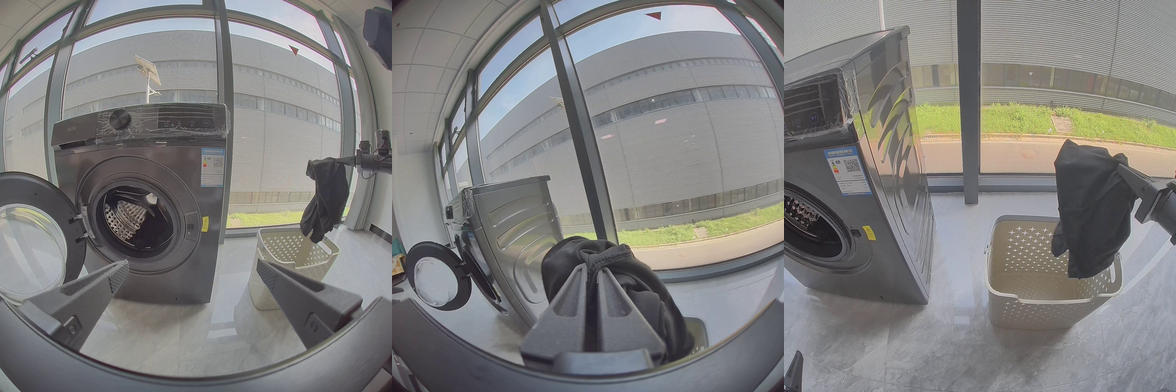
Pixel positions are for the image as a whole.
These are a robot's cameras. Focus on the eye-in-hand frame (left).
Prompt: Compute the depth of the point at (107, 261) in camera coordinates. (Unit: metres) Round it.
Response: Close to 0.46 metres.

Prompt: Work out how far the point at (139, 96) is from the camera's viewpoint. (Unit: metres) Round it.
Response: About 0.84 metres.

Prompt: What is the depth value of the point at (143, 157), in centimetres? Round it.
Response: Somewhere near 36 centimetres.

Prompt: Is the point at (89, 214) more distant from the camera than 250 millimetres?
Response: Yes.

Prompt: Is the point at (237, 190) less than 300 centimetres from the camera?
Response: Yes.

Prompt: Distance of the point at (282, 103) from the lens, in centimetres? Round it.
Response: It's 87 centimetres away.

